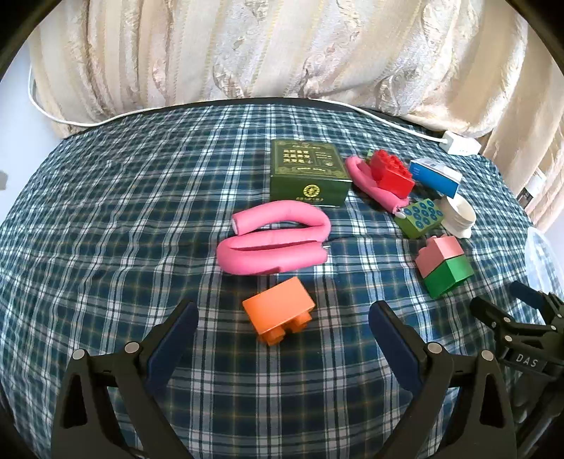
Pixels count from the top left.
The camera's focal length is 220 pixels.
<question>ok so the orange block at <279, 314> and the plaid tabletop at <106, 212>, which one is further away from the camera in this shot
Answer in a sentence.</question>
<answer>Between the plaid tabletop at <106, 212> and the orange block at <279, 314>, the one that lies farther from the camera is the plaid tabletop.</answer>
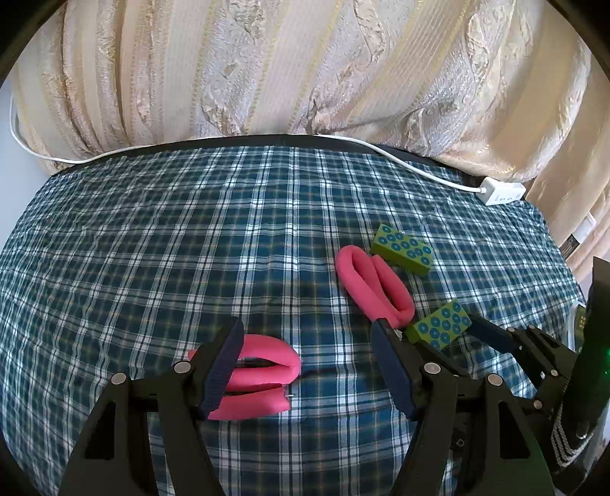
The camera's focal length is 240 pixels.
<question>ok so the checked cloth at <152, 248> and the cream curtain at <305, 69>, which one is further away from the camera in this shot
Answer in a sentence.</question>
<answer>Between the cream curtain at <305, 69> and the checked cloth at <152, 248>, the one that lies farther from the camera is the cream curtain.</answer>
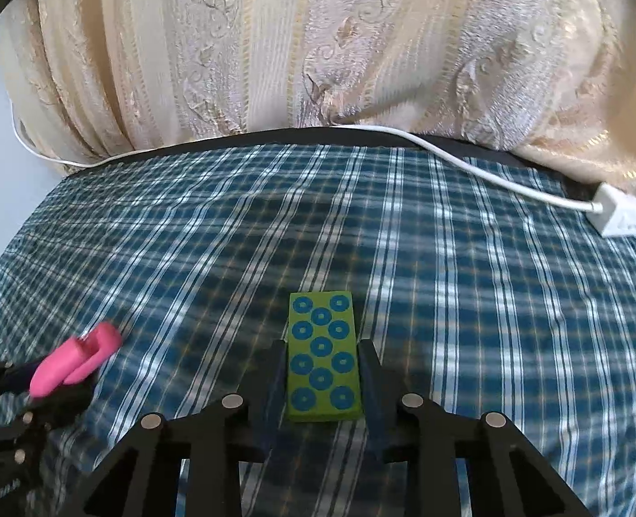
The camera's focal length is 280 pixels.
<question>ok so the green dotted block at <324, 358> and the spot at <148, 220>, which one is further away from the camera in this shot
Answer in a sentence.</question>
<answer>Between the spot at <148, 220> and the green dotted block at <324, 358>, the one that lies farther from the camera is the spot at <148, 220>.</answer>
